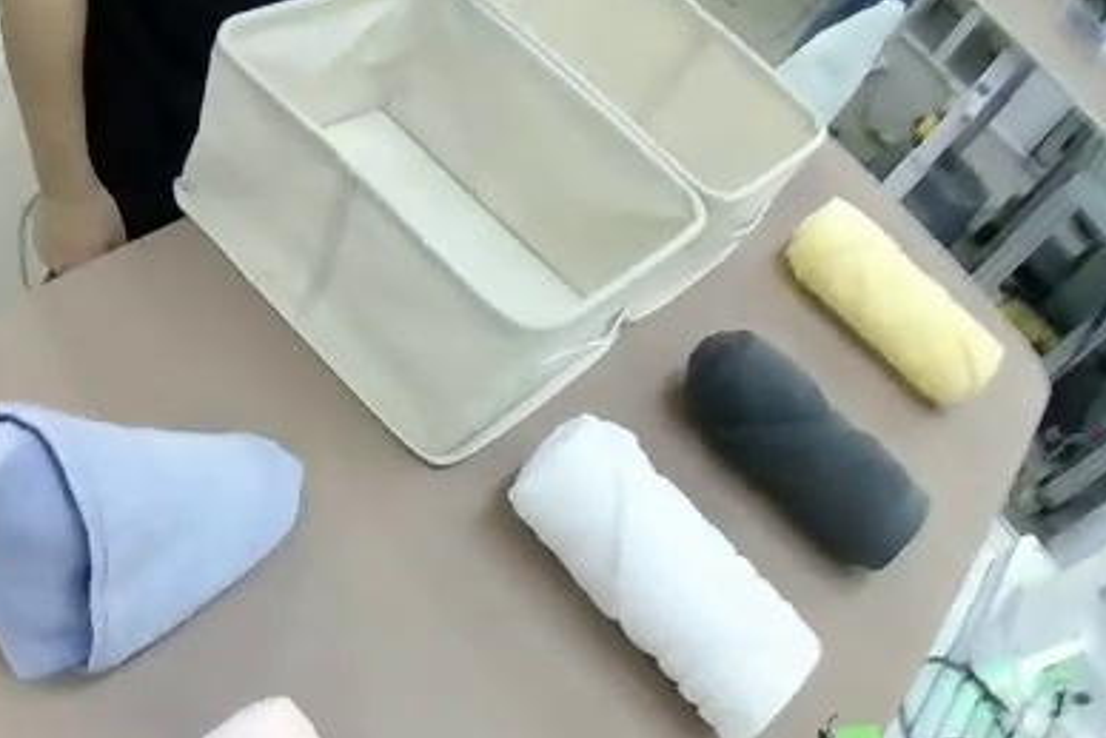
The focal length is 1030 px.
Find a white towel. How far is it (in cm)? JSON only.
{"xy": [619, 525], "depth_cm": 58.8}
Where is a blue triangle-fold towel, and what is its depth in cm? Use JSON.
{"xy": [101, 531], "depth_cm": 40.2}
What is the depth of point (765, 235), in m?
0.914
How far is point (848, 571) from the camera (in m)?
0.744
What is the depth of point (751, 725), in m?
0.579
